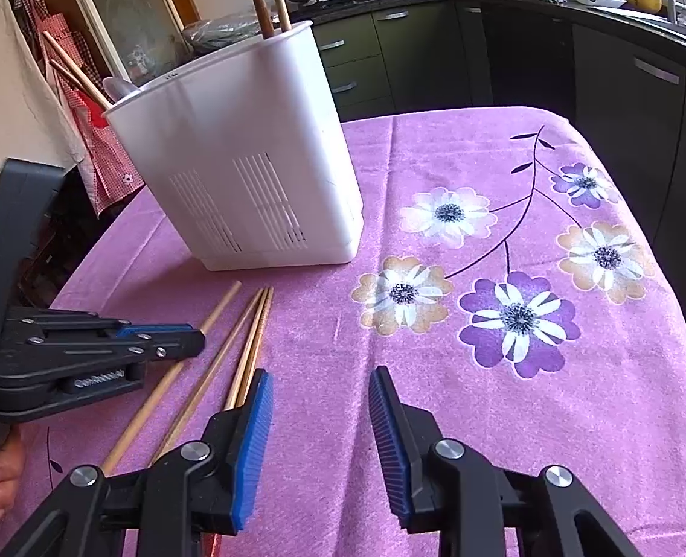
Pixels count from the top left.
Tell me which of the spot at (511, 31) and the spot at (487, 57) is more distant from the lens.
The spot at (487, 57) is the farther one.
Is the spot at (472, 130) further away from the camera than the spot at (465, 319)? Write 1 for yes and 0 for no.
1
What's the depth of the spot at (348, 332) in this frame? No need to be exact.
Looks like 22 cm.
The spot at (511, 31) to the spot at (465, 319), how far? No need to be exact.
Approximately 129 cm.
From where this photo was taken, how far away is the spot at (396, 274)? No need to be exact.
It's about 24 cm away.
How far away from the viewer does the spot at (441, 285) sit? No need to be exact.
Around 23 cm.
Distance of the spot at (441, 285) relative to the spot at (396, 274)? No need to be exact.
My estimate is 3 cm.
